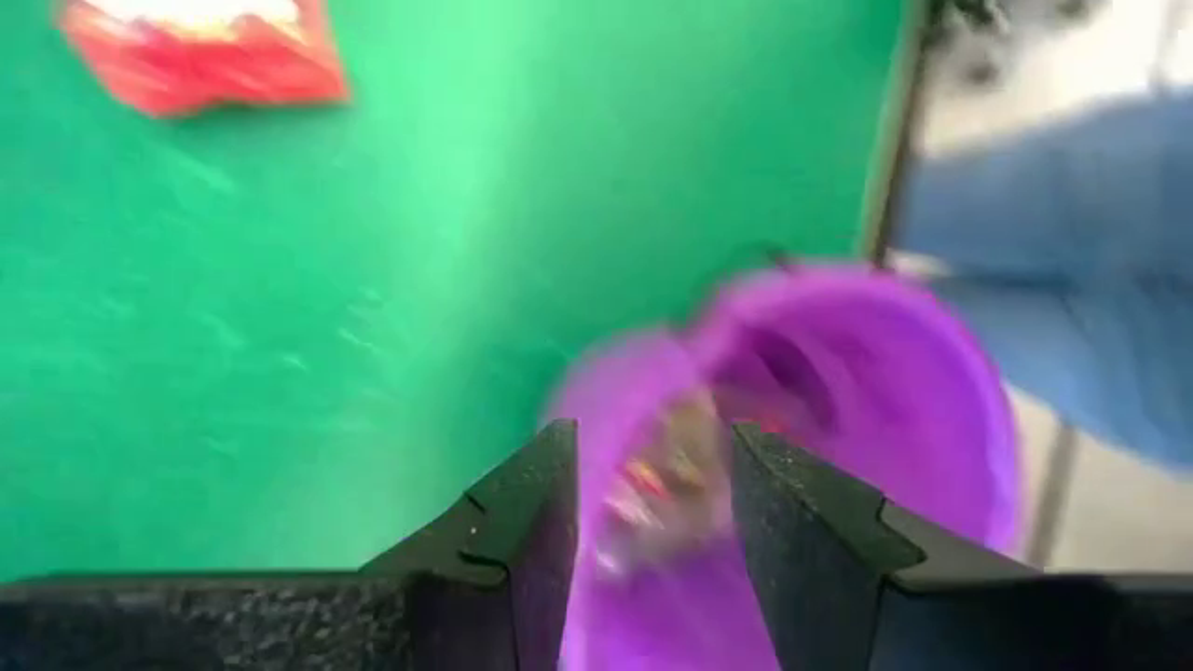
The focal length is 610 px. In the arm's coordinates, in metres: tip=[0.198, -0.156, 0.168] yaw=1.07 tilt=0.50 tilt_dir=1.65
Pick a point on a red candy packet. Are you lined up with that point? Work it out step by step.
Red candy packet: at (196, 54)
Going straight down, the gripper lands at: (465, 355)
Error right in the image ≈ -0.094 m
Error up in the image ≈ 0.112 m
Image right, in the arm's axes = (cos(yaw), sin(yaw)) = (cos(1.07), sin(1.07)) = (0.480, 0.877)
Image up, in the arm's axes = (-sin(yaw), cos(yaw)) = (-0.877, 0.480)
Move = error right · image right + error up · image up = -0.094 · (0.480, 0.877) + 0.112 · (-0.877, 0.480) = (-0.143, -0.029) m
Goal = tip + move = (0.198, -0.156) + (-0.143, -0.029) = (0.055, -0.185) m
Distance to move = √((-0.143)² + (-0.029)²) = 0.146 m
Lined up (within 0.02 m)? 0.146 ≥ 0.02, so no
